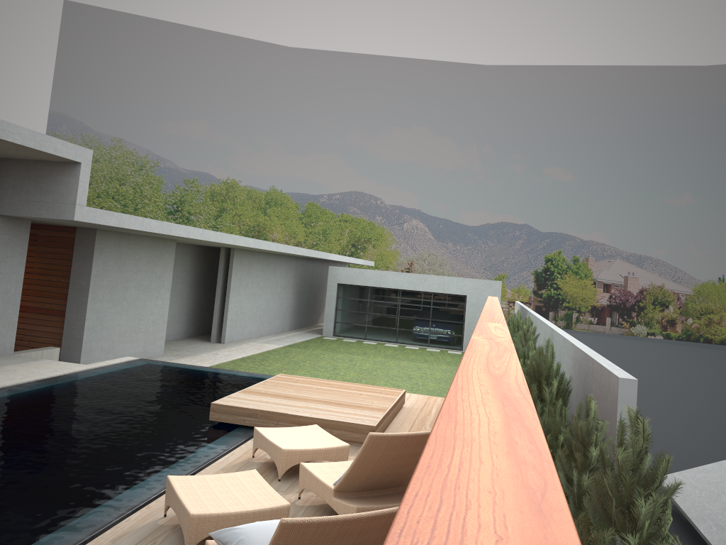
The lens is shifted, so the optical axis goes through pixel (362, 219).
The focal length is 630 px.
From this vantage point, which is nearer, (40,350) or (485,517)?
(485,517)

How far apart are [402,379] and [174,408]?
8.60 metres

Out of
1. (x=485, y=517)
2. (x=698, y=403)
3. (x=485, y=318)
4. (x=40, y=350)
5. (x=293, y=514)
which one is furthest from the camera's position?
(x=698, y=403)

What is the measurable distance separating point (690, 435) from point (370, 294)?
12687mm

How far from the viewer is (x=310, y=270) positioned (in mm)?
27888

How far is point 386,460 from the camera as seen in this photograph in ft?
15.1

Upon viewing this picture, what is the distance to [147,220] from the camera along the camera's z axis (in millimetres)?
11925

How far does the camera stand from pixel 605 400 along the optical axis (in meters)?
7.15

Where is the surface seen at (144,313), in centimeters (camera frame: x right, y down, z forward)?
(-517, 220, 1480)

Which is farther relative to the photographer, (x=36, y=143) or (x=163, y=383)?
(x=163, y=383)

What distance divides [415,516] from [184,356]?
54.5ft

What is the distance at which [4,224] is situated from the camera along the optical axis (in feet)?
34.2

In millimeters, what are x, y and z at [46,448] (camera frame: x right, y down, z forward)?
(-3043, 2192, 6022)

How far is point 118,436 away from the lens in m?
6.62

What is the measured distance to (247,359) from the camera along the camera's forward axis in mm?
16751

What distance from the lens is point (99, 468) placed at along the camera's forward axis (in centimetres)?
562

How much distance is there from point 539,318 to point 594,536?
1498 centimetres

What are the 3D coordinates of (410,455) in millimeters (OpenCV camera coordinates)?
(359, 1769, 4700)

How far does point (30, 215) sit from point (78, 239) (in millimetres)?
2972

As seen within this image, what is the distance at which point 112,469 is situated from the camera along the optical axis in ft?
18.4

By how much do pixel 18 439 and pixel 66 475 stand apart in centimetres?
124

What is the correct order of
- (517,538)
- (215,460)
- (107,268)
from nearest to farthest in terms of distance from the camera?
1. (517,538)
2. (215,460)
3. (107,268)

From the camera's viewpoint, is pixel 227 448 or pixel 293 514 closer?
pixel 293 514
